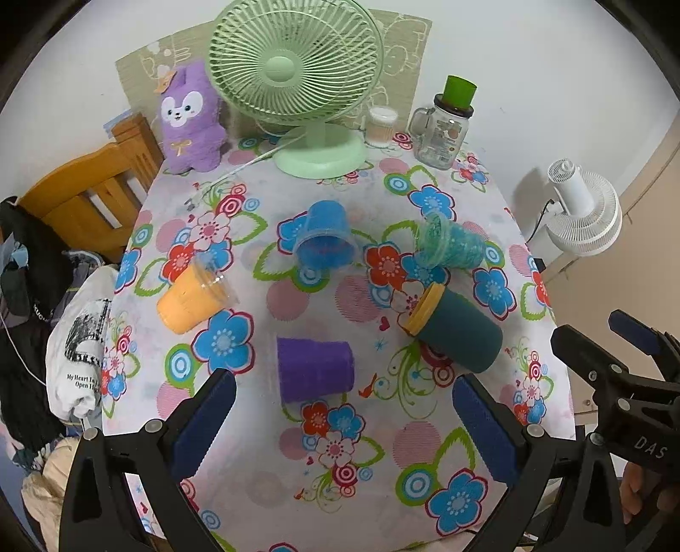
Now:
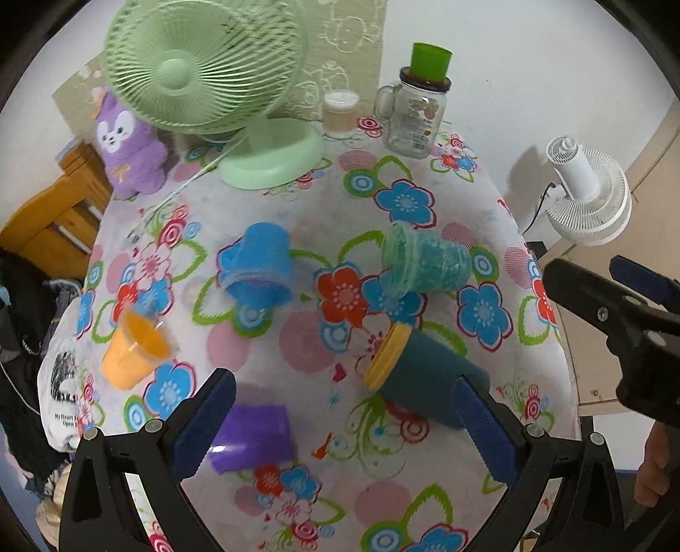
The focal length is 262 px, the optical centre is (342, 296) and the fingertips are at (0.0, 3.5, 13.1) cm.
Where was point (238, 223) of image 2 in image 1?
[295, 203]
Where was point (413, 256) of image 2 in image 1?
[446, 235]
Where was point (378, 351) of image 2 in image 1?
[415, 309]
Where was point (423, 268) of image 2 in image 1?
[452, 244]
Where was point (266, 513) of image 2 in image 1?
[309, 456]
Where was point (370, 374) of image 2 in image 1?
[409, 325]
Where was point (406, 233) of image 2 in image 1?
[440, 218]
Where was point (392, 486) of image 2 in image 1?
[426, 427]
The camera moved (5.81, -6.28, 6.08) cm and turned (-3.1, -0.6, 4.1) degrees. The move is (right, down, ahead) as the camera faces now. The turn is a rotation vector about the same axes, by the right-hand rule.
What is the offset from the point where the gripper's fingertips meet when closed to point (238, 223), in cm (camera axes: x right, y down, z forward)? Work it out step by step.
Same point in image 1: (295, 203)
Lens distortion: too large to triangulate
Depth ≈ 31.3 cm
Right of the camera ≈ -13.6 cm
Down from the camera ≈ -9.4 cm
From the fingertips = (right, down, depth) − fingertips = (-13.6, -9.4, 31.3) − (0.0, 3.5, 13.1) = (-13.6, -12.9, 18.2) cm
Is that point where the fingertips would close? no
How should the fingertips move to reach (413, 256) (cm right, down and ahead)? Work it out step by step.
Same point in image 1: (446, 235)
Lens distortion: too large to triangulate
Depth ≈ 22.4 cm
Right of the camera ≈ 6.3 cm
Down from the camera ≈ -3.5 cm
From the fingertips = (right, down, depth) − fingertips = (6.3, -3.5, 22.4) − (0.0, 3.5, 13.1) = (6.3, -7.0, 9.3) cm
Is that point where the fingertips would close? no
